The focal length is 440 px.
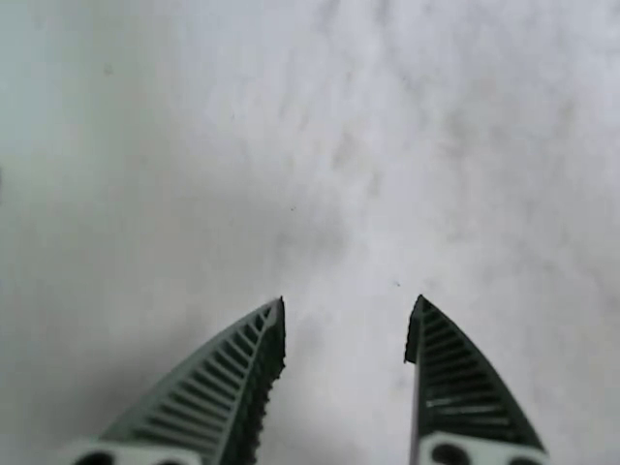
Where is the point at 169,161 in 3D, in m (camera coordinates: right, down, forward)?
(-0.044, -0.022, 0.148)

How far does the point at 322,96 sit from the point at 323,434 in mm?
113

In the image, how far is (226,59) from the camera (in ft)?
0.472

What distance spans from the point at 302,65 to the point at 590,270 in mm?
112

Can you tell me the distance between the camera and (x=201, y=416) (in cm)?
8.4

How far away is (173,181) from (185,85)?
3.2 cm

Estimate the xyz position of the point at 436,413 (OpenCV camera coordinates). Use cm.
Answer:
(2.7, 3.7, 8.8)

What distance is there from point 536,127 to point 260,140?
0.086 meters

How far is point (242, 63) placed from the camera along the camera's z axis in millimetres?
143

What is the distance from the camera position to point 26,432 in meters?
0.161

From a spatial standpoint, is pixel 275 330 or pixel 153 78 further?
pixel 153 78

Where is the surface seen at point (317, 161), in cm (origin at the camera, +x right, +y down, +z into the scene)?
(0.6, -2.1, 14.3)

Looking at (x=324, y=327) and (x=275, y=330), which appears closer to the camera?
(x=275, y=330)

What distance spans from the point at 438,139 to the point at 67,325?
14.1 cm

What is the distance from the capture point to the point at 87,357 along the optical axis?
0.157 m

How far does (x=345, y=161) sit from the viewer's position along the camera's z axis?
0.143 meters

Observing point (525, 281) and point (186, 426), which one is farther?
point (525, 281)

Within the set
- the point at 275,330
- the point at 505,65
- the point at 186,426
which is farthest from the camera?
the point at 505,65

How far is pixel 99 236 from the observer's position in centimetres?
15.3

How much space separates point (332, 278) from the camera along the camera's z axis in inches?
5.74

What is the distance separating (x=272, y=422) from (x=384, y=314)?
0.054 m

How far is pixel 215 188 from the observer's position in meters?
0.147

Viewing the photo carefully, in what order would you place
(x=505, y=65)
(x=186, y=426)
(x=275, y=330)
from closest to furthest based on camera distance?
(x=186, y=426) → (x=275, y=330) → (x=505, y=65)
